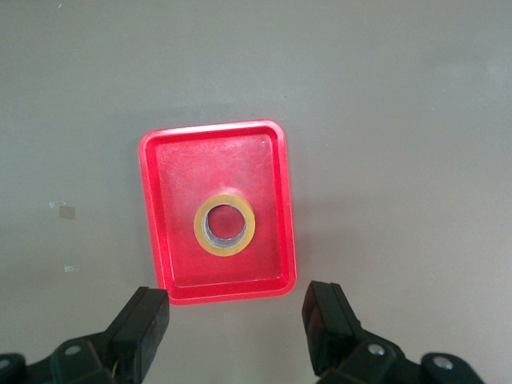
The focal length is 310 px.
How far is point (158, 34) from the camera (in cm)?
55.5
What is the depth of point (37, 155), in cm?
58.0
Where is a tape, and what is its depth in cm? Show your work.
Location: (218, 246)
Endpoints: (224, 194), (224, 256)
Size in pixels = 256 - 194 = 62 px
Real size ≈ 11.6 cm
Distance from the camera = focal length × real size / size in pixels = 310 × 11.6 / 62 = 58.0 cm
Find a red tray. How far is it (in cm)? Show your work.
Location: (190, 164)
Endpoints: (210, 125), (226, 300)
Size in pixels = √((226 - 210)² + (300 - 125)²) = 176 px
Real size ≈ 33.0 cm
Distance from the camera = focal length × real size / size in pixels = 310 × 33.0 / 176 = 58.1 cm
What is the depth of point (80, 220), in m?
0.60
